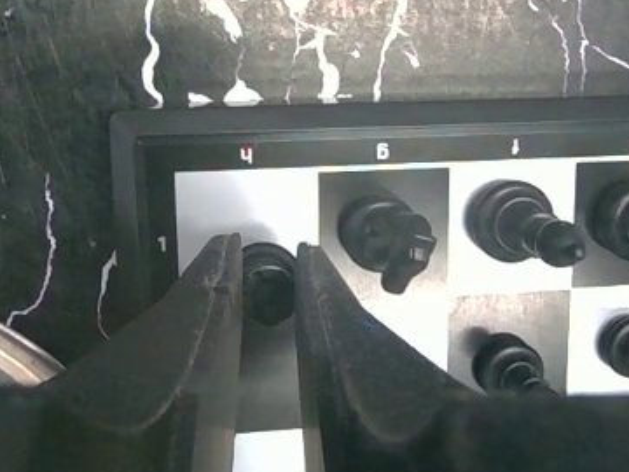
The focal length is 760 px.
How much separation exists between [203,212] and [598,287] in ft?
0.33

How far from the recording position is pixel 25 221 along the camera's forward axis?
0.601ft

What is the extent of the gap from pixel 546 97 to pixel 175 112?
0.316 feet

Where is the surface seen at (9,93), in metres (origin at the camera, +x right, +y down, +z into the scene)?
(-0.073, -0.034, 0.176)

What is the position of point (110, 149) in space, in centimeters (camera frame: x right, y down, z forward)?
(-4.6, -2.0, 16.9)

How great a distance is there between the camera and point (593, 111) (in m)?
0.18

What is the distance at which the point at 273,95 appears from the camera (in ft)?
0.61

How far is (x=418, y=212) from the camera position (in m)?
0.18

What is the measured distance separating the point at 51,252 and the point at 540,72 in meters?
0.13

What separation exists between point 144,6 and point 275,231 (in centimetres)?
6.2

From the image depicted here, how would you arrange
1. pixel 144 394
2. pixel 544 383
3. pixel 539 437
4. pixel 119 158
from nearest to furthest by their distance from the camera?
1. pixel 539 437
2. pixel 144 394
3. pixel 119 158
4. pixel 544 383

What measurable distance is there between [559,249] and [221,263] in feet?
0.23

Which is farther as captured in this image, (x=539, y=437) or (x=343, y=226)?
(x=343, y=226)

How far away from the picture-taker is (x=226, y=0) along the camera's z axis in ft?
0.59

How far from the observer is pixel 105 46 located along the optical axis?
0.18m

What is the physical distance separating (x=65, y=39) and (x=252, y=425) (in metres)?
0.10

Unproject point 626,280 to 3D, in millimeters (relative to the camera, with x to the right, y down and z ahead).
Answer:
(78, 11, 194)

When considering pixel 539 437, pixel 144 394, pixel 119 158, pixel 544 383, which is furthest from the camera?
pixel 544 383

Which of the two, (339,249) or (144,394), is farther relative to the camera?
(339,249)

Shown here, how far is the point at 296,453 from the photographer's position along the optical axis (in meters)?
0.19

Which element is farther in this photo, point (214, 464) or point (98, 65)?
point (98, 65)

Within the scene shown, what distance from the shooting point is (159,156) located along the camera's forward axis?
0.553 feet

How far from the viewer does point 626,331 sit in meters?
0.19
